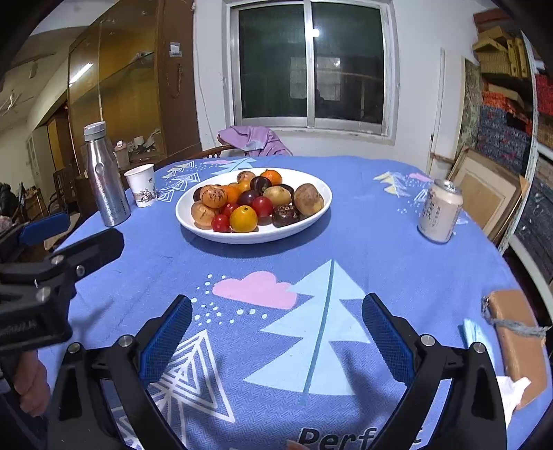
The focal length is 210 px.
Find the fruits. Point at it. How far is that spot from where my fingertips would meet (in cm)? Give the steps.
Where the fingertips would meet: pixel (279, 294), depth ≈ 12.9 cm
Fruits: pixel (255, 200), depth ≈ 29.5 cm
Forward = object depth - fingertip depth = 29.5 - 12.9 = 16.6 cm
Right of the fingertips ≈ -3.2 cm
Down from the fingertips ≈ -8.6 cm
Distance = √(forward² + right² + down²) = √(16.6² + (-3.2)² + (-8.6)²) = 19.0 cm
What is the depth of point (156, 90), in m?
0.847
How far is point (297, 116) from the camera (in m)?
1.355
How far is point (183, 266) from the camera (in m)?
0.254
